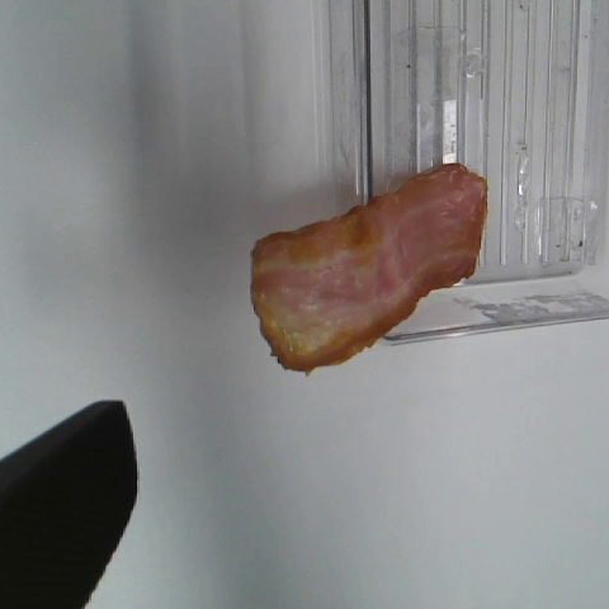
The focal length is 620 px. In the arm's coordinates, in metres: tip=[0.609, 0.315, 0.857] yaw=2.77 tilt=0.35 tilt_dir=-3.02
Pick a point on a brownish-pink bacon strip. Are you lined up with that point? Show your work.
Brownish-pink bacon strip: at (368, 265)
Spot straight below the gripper: (313, 343)
Error right in the image ≈ 0.020 m
Error up in the image ≈ 0.021 m
Image right, in the arm's axes = (cos(yaw), sin(yaw)) = (cos(2.77), sin(2.77)) = (-0.932, 0.363)
Image up, in the arm's axes = (-sin(yaw), cos(yaw)) = (-0.363, -0.932)
Move = error right × image right + error up × image up = 0.020 × (-0.932, 0.363) + 0.021 × (-0.363, -0.932) = (-0.026, -0.012) m
Goal = tip + move = (0.609, 0.315) + (-0.026, -0.012) = (0.583, 0.303) m
Length of the move = √((-0.026)² + (-0.012)²) = 0.029 m
Lined up (within 0.02 m)? 0.029 ≥ 0.02, so no
